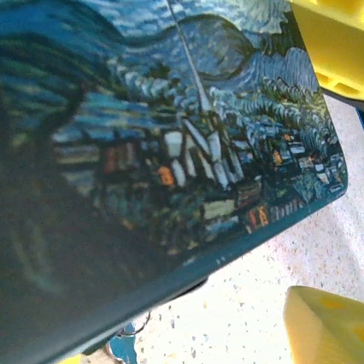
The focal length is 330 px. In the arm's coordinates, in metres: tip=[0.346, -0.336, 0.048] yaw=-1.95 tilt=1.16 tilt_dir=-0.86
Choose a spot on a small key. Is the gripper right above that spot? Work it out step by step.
Small key: pixel (123, 354)
Where the gripper would land: (110, 311)
Gap right in the picture ≈ 0.006 m
Gap up in the picture ≈ -0.014 m
Picture right, in the arm's axes = (cos(yaw), sin(yaw)) = (cos(-1.95), sin(-1.95)) = (-0.370, -0.929)
Picture up, in the arm's axes = (-sin(yaw), cos(yaw)) = (0.929, -0.370)
Move = gap right · picture right + gap up · picture up = 0.006 · (-0.370, -0.929) + (-0.014) · (0.929, -0.370) = (-0.015, 0.000) m
Target = tip + move = (0.346, -0.336) + (-0.015, 0.000) = (0.331, -0.336) m
Length of the move = √((-0.015)² + 0.000²) = 0.015 m
Lined up (within 0.02 m)? 0.015 < 0.02, so yes
